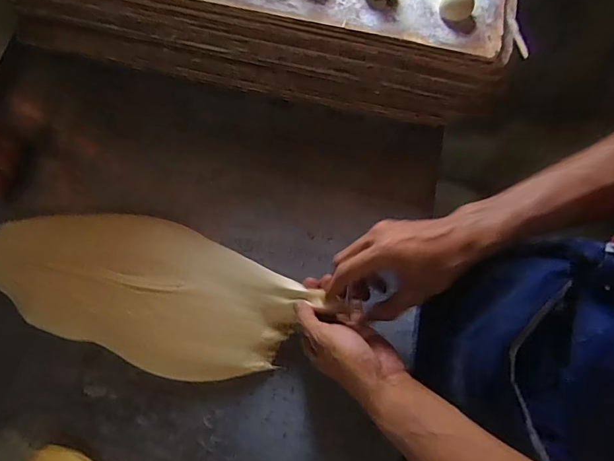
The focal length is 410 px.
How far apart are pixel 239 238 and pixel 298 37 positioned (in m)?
0.24

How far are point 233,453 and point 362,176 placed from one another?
1.187 feet

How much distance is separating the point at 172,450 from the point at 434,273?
0.32m

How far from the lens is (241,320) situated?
1.485 feet

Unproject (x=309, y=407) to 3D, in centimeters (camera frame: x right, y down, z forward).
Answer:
(0.1, 19.4, 45.7)

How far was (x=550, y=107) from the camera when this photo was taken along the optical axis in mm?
1056

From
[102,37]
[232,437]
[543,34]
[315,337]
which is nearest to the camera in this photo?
[315,337]

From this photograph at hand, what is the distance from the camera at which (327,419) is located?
0.46 metres

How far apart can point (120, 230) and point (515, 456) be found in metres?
0.45

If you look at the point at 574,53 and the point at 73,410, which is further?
the point at 574,53

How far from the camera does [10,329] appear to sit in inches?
18.10

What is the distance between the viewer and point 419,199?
0.55m

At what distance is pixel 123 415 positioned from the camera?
42.7cm

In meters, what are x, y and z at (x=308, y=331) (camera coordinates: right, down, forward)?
(-0.001, 0.098, 0.403)

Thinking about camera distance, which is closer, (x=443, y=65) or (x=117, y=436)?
(x=117, y=436)

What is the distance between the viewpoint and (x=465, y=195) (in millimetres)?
1419

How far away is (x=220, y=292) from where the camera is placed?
0.45 meters

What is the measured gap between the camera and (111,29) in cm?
50.5

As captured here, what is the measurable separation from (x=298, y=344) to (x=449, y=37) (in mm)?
370

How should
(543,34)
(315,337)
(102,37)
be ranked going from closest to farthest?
(315,337)
(102,37)
(543,34)

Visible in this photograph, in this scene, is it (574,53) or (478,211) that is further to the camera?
(574,53)

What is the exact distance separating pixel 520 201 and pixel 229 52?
36.6 cm

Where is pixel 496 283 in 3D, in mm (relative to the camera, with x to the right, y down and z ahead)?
(227, 65, 534)
